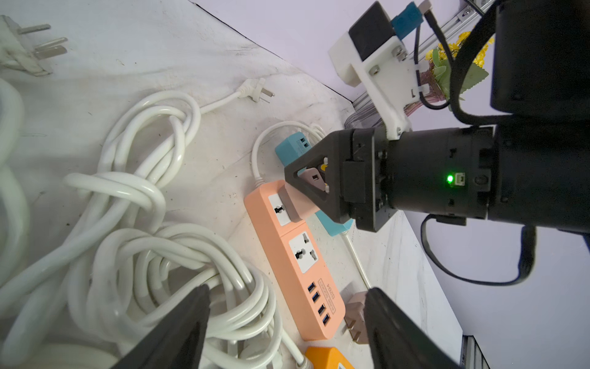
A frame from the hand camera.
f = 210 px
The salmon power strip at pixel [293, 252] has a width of 2.2 inches.
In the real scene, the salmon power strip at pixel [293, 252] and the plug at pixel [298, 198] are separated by 2.1 inches, point to point.
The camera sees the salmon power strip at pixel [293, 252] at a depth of 8.6 inches.
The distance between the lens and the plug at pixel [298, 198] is 8.7 inches.
